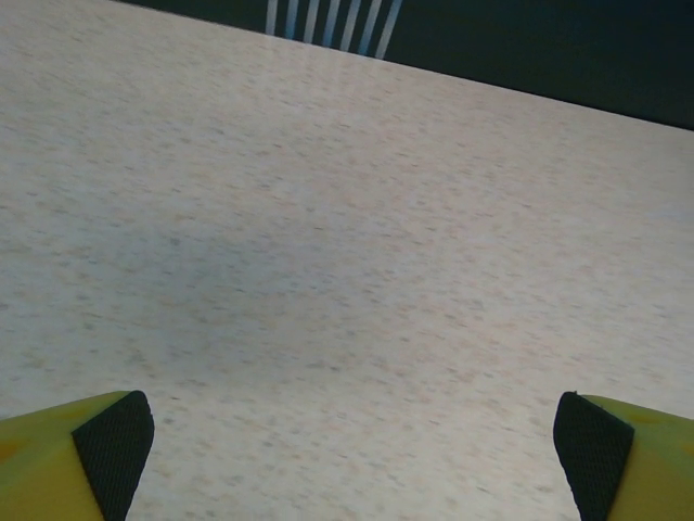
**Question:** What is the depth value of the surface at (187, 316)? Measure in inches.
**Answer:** 9.8 in

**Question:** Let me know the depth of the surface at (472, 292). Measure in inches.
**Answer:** 12.1 in

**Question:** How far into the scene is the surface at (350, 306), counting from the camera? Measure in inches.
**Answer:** 10.9 in

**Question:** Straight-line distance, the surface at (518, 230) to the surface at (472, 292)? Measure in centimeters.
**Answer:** 8.4 cm

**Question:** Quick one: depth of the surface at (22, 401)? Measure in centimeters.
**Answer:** 20.8 cm

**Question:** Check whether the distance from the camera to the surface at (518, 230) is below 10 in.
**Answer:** no

